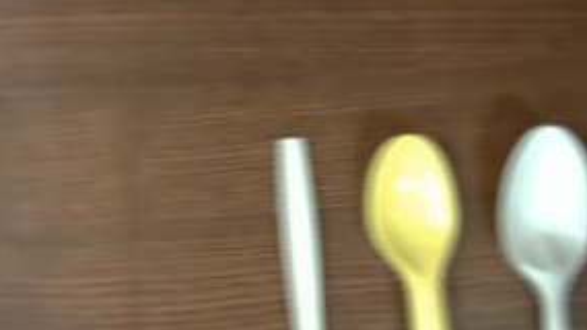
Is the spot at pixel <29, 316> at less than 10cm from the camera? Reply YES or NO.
NO
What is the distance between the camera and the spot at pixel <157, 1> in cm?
25.2
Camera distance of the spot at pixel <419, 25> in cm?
26.0
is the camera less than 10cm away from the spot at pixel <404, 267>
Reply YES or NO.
NO
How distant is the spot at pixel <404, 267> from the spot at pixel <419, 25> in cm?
9.3
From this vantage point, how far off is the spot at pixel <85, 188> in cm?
25.4
